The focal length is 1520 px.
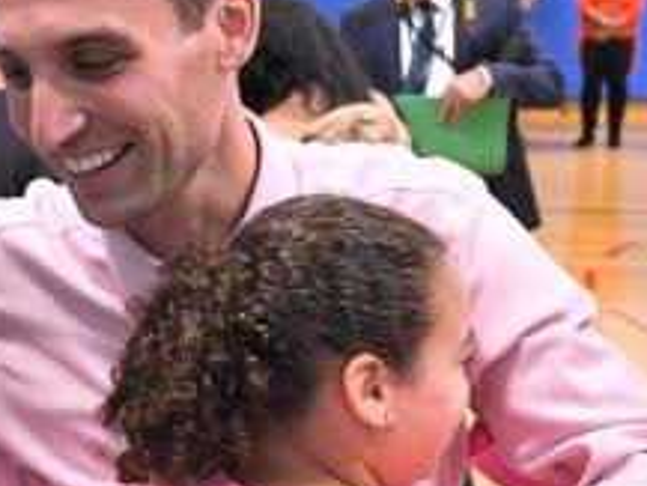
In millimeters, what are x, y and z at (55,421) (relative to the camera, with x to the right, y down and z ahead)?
(-267, 178, 1497)

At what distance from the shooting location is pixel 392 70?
4.98m

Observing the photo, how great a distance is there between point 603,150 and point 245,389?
12353 millimetres

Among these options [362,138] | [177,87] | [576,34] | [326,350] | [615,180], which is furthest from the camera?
[576,34]

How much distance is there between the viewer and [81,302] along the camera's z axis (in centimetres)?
151

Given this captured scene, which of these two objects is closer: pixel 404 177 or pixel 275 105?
pixel 404 177

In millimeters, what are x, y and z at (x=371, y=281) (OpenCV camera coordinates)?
(37, 31, 1208)

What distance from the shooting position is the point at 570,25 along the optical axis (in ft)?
50.9

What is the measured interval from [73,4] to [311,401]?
0.44 m

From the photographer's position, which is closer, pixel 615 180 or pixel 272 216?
pixel 272 216

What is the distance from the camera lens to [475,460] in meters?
1.59

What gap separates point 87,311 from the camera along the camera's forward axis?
1.51 meters

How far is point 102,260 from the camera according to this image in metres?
1.51

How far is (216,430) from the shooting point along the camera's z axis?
1198 mm

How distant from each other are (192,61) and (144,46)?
65 mm

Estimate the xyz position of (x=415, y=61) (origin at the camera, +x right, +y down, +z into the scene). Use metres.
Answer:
(0.28, -0.57, 4.96)

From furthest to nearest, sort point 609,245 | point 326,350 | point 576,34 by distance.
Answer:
point 576,34
point 609,245
point 326,350

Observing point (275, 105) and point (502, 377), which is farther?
point (275, 105)

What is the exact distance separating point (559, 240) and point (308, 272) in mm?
8383

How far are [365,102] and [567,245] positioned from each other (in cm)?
614

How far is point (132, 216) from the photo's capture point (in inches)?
56.4

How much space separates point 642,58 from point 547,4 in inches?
43.2

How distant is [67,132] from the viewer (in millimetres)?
1390
